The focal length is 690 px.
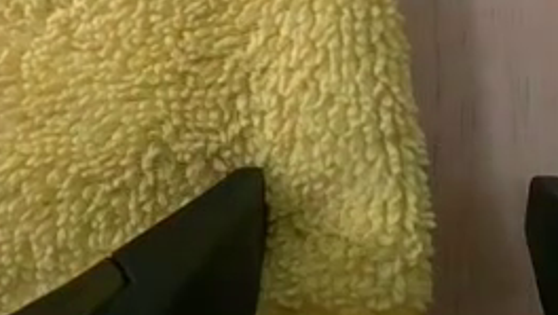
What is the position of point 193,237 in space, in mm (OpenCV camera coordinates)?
(-10, 9, 82)

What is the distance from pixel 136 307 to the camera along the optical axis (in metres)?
0.066

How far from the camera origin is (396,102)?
3.85 inches

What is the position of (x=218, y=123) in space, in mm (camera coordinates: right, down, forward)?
(-9, -5, 106)

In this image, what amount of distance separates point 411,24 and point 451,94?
0.012 m

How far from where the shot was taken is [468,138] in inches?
4.03

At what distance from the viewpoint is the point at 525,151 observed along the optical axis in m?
0.102

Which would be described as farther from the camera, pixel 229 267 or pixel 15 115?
pixel 15 115

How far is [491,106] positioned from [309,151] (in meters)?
0.029

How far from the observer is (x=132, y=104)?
4.22 inches

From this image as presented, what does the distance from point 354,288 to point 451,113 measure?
3.0cm

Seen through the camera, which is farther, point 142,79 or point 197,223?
point 142,79

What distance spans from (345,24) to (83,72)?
1.64 inches

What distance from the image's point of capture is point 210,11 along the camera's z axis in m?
0.105

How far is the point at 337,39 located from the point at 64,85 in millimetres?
43

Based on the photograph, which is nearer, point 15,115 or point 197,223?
point 197,223

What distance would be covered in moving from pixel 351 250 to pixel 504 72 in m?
0.036

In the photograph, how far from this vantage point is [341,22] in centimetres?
9.8

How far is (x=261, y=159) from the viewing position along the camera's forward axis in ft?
0.339

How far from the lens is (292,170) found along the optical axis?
101 mm

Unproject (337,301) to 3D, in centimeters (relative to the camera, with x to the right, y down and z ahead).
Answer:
(0.9, 2.0, 10.0)
